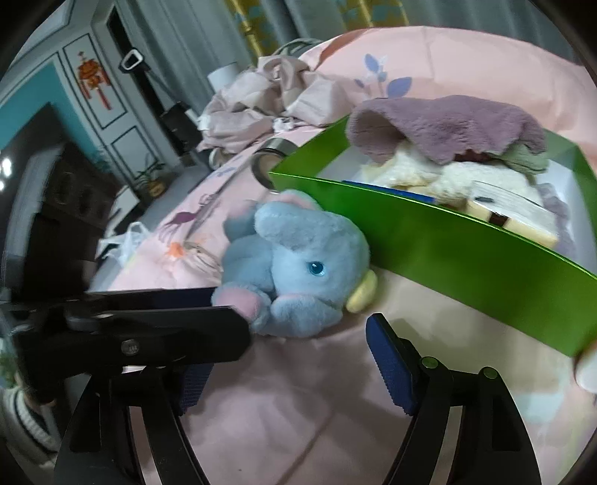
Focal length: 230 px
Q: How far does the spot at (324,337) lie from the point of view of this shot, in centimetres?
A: Maybe 14.5 centimetres.
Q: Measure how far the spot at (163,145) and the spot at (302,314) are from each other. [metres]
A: Around 2.573 metres, point to point.
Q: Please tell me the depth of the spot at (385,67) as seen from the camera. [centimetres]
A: Approximately 30.2 centimetres.
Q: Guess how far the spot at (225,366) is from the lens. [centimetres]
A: 15.2 centimetres or so.
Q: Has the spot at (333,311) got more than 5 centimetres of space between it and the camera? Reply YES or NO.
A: YES
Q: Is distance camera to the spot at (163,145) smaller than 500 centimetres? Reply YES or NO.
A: YES
